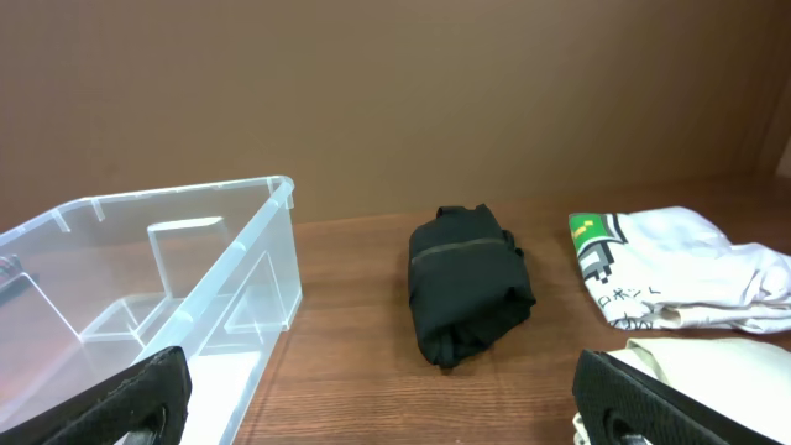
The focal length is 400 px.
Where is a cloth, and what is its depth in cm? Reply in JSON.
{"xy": [471, 296], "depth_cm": 31.9}
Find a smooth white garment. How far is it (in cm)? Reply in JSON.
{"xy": [729, 371], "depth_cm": 22.5}
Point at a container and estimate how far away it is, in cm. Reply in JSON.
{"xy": [152, 270], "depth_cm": 47.7}
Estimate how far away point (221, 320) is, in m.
0.281
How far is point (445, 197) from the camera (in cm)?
62.7
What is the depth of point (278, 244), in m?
0.382
